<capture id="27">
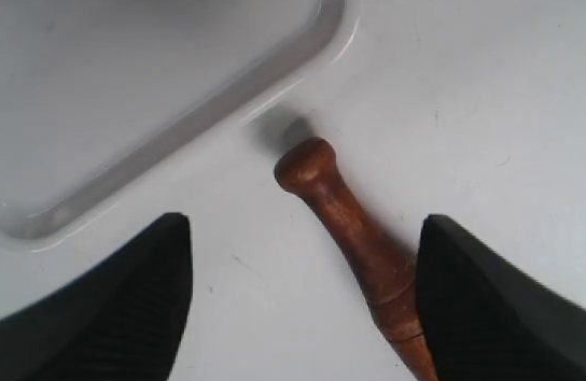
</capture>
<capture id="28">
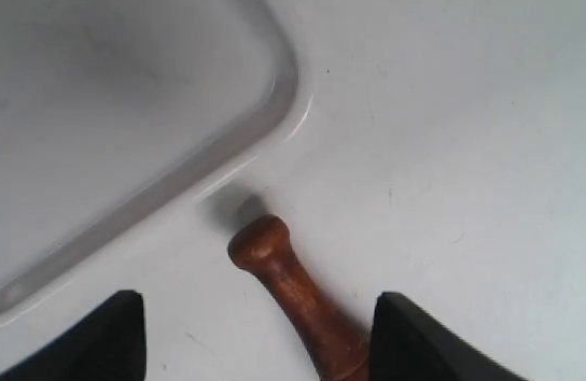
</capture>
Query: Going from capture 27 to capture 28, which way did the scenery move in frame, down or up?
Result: down
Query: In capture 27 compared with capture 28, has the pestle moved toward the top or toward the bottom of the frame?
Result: toward the top
